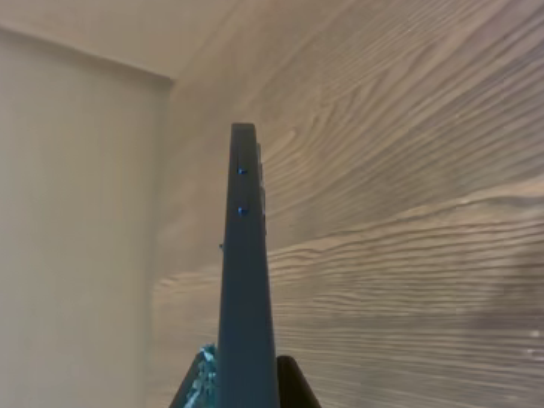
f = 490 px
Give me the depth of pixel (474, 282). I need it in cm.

29 centimeters

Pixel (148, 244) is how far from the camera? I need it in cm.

89 centimeters

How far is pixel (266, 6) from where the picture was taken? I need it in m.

0.61 meters

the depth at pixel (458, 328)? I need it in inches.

12 inches

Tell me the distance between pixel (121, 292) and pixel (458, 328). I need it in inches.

26 inches

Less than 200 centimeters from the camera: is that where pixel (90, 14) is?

yes

